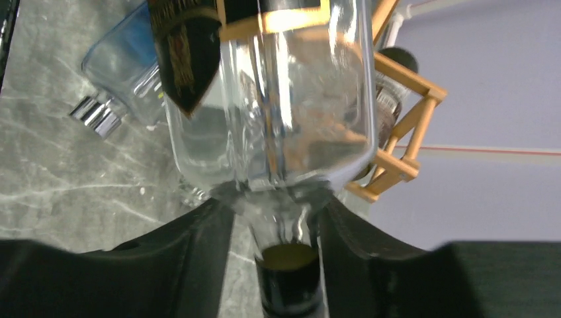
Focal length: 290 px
Between the spot at [359, 205] and the spot at [304, 222], the lens is nearest to the spot at [304, 222].
The camera sees the spot at [52, 67] at a depth of 27.2 centimeters.
Between the spot at [208, 156] and the spot at [533, 125], the nearer to the camera turns out to be the spot at [208, 156].
From the camera, the spot at [511, 114] is more distant than the spot at [257, 81] by 49.8 centimeters.
